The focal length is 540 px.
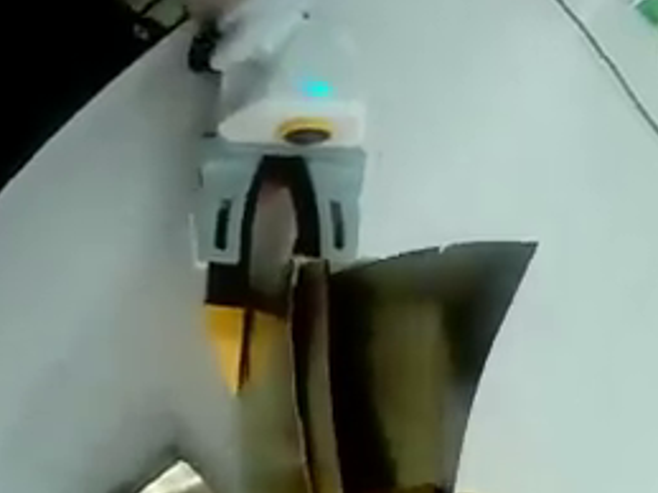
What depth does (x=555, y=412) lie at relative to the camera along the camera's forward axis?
395 mm

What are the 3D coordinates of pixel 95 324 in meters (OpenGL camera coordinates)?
(-0.141, -0.045, -0.297)

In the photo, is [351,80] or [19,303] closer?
[351,80]

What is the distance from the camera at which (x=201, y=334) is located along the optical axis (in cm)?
31.9

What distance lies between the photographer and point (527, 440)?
380mm

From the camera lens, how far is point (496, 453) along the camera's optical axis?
369 millimetres

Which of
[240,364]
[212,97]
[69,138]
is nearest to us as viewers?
[240,364]

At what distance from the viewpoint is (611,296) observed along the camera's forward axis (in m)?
0.448

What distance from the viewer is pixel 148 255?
318 millimetres

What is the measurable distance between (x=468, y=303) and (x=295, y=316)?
86 millimetres

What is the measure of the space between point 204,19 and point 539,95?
32.1cm

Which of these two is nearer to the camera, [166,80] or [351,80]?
[351,80]

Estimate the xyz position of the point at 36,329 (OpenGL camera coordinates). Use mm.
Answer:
(-175, -47, -283)

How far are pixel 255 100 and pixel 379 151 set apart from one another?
178 mm

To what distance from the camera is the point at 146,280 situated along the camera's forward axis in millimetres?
314

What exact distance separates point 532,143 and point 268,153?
0.907 ft

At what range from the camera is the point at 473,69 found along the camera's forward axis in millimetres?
449
